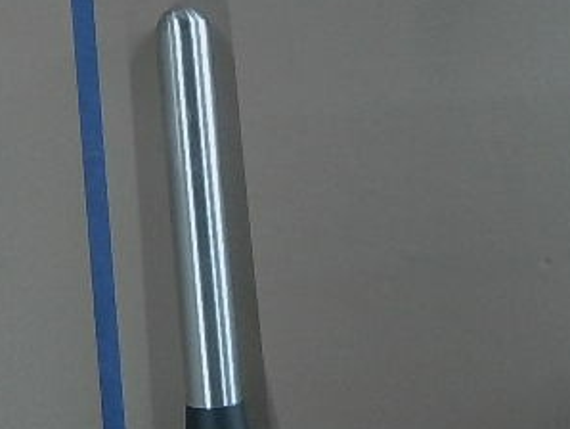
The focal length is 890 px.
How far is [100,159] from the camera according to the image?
1.281 ft

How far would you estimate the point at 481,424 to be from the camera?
43.2cm

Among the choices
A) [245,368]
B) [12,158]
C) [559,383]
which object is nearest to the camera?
[12,158]

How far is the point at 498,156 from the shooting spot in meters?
0.429

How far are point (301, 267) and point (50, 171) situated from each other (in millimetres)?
121

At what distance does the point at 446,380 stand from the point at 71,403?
172mm

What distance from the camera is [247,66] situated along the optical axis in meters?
0.403

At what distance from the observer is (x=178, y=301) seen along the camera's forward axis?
394mm

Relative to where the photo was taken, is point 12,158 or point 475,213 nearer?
point 12,158

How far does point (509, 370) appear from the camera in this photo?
43.4 cm

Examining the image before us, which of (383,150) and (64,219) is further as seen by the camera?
(383,150)

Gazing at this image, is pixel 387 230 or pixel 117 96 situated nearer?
pixel 117 96

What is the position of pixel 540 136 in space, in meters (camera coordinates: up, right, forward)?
(0.037, 0.118, 0.433)

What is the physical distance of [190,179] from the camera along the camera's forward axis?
38.6 cm

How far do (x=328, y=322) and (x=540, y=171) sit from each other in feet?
0.402

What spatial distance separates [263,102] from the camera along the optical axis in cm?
40.5

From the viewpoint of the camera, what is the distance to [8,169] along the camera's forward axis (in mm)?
382

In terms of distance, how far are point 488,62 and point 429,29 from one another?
3.2 centimetres

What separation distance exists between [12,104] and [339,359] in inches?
7.38

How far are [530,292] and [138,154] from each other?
0.194 metres

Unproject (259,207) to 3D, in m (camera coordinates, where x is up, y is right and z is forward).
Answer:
(0.003, -0.012, 0.407)

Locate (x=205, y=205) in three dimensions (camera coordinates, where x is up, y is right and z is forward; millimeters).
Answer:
(4, -35, 387)

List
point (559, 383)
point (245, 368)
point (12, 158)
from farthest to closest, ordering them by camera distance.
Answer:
point (559, 383), point (245, 368), point (12, 158)
